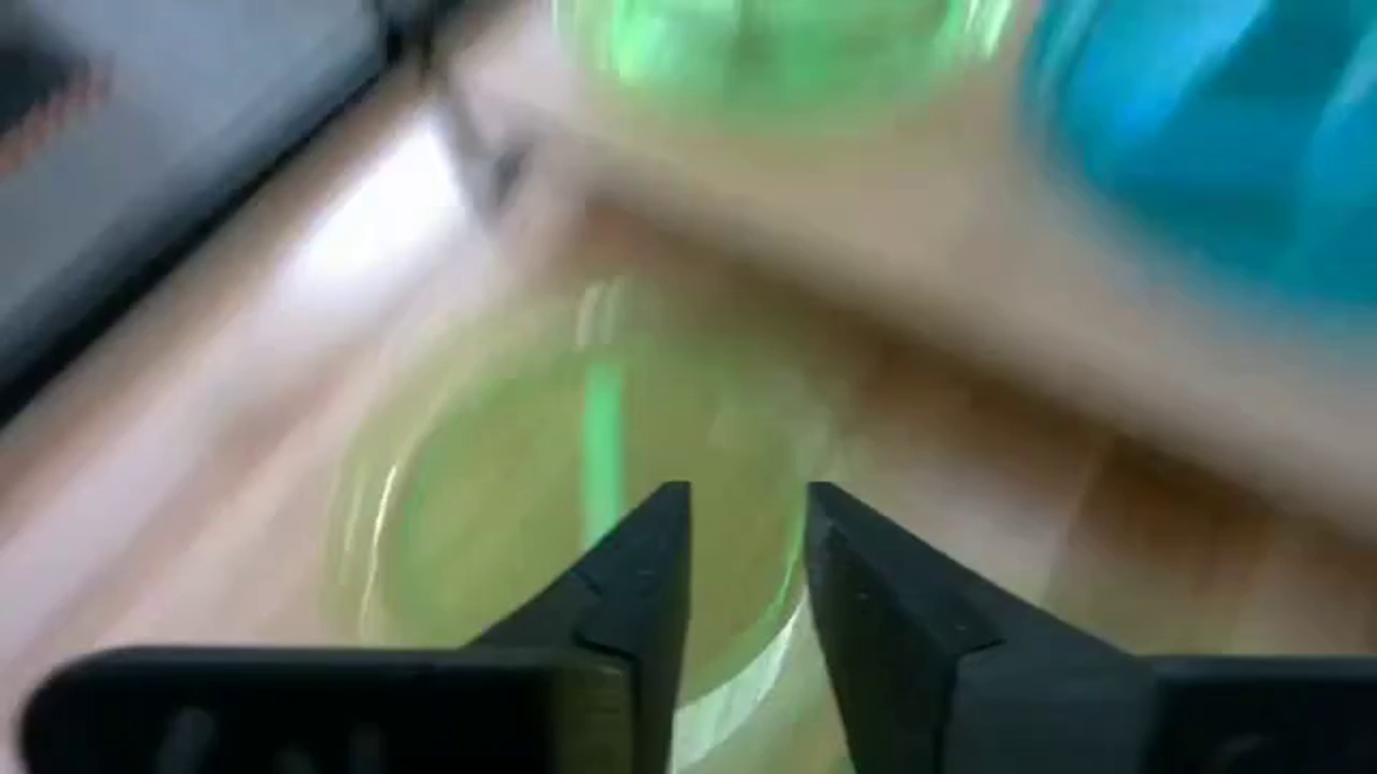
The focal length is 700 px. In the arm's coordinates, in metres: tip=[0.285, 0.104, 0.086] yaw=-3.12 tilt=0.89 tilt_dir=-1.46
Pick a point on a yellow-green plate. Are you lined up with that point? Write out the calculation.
Yellow-green plate: pixel (541, 517)
Going straight down, the gripper lands at: (770, 639)
Offset right in the picture ~ -0.068 m
Offset up in the picture ~ 0.037 m
Picture right, in the arm's axes = (cos(yaw), sin(yaw)) = (cos(-3.12), sin(-3.12)) = (-1.000, -0.022)
Picture up, in the arm's axes = (-sin(yaw), cos(yaw)) = (0.022, -1.000)
Move = offset right * picture right + offset up * picture up = -0.068 * (-1.000, -0.022) + 0.037 * (0.022, -1.000) = (0.069, -0.036) m
Target = tip + move = (0.285, 0.104) + (0.069, -0.036) = (0.354, 0.068) m
Distance to move = sqrt(0.069**2 + (-0.036)**2) = 0.078 m
Lined up (within 0.02 m)? 0.078 >= 0.02, so no
